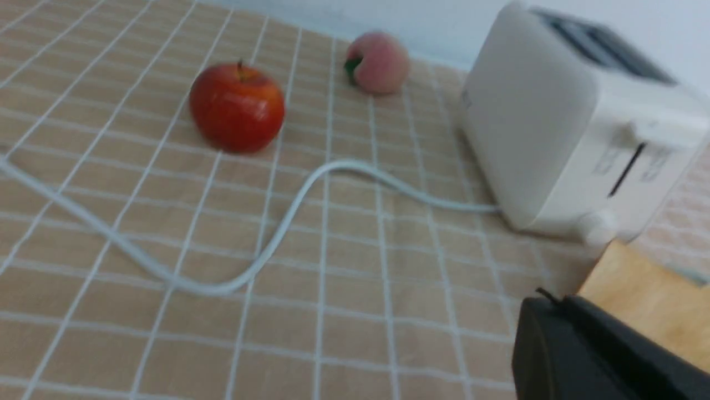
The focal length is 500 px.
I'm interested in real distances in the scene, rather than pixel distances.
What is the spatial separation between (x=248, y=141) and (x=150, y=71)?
172mm

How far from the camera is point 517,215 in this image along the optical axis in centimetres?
43.3

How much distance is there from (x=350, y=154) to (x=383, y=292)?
177mm

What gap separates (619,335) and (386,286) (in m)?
0.292

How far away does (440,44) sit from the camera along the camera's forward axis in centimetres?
76.6

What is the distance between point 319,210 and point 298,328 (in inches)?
5.03

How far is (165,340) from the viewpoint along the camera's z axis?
0.284 metres

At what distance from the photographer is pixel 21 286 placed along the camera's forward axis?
0.917 ft

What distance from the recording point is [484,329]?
0.383 metres

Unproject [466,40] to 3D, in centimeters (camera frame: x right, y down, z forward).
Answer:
(16.3, -25.2, 76.2)

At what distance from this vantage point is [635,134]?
0.372 m

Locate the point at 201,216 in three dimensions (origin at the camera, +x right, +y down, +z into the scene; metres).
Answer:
(-0.117, 0.007, 0.373)

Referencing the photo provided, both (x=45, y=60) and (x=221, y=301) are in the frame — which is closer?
(x=221, y=301)

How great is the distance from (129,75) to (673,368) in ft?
1.675

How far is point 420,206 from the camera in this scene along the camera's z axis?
476mm

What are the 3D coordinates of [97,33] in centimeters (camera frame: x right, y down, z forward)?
(-27.3, -18.1, 52.7)

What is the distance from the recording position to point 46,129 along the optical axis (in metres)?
0.388

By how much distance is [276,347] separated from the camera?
306 mm

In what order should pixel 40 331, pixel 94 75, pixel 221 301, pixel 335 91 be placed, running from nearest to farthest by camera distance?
pixel 40 331, pixel 221 301, pixel 94 75, pixel 335 91

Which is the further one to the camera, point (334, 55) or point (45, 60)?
point (334, 55)

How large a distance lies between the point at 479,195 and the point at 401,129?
0.416 ft

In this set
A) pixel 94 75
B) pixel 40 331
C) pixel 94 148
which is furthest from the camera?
pixel 94 75
